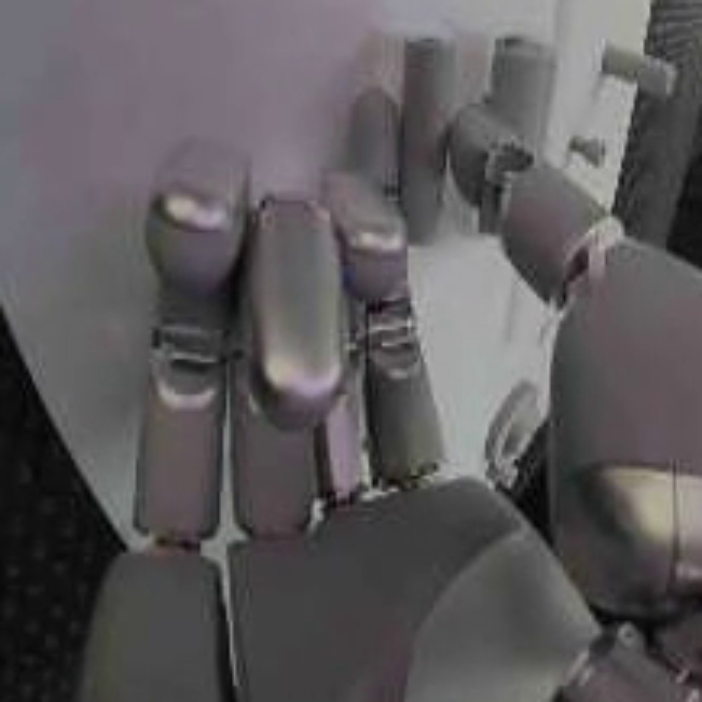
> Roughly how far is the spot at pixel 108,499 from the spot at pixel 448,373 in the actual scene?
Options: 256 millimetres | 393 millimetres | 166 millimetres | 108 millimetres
166 millimetres
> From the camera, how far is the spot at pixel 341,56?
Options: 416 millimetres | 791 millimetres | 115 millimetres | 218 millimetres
115 millimetres
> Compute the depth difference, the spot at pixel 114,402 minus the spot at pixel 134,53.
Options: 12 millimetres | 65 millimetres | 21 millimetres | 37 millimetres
37 millimetres
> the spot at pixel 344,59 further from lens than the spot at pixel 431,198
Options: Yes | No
No
